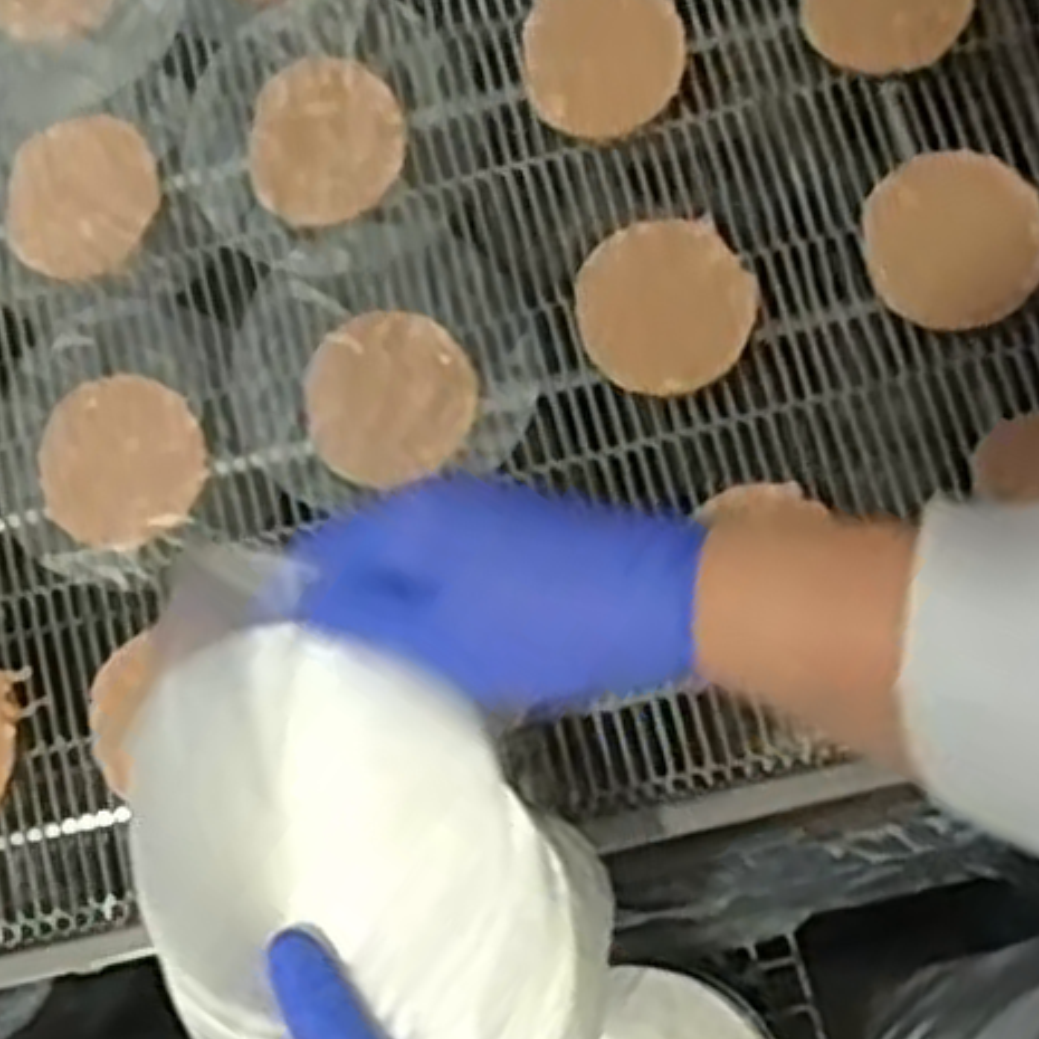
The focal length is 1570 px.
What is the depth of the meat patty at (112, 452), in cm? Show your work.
Endpoints: (122, 373), (122, 553)
Physical size ≈ 7.3 cm
Size in pixels = 553 - 373 = 180 px
Depth = focal length × physical size / size in pixels = 1570 × 7.3 / 180 = 63.7 cm
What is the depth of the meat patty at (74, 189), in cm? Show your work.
Endpoints: (84, 116), (83, 284)
Physical size ≈ 7.1 cm
Size in pixels = √((84 - 83)² + (284 - 116)²) = 168 px
Depth = focal length × physical size / size in pixels = 1570 × 7.1 / 168 = 66.4 cm
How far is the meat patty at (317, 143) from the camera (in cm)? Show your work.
Endpoints: (319, 54), (319, 232)
Physical size ≈ 7.4 cm
Size in pixels = 232 - 54 = 178 px
Depth = focal length × physical size / size in pixels = 1570 × 7.4 / 178 = 65.3 cm
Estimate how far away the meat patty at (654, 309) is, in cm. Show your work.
Endpoints: (573, 309), (760, 309)
Physical size ≈ 7.4 cm
Size in pixels = 760 - 573 = 187 px
Depth = focal length × physical size / size in pixels = 1570 × 7.4 / 187 = 62.1 cm
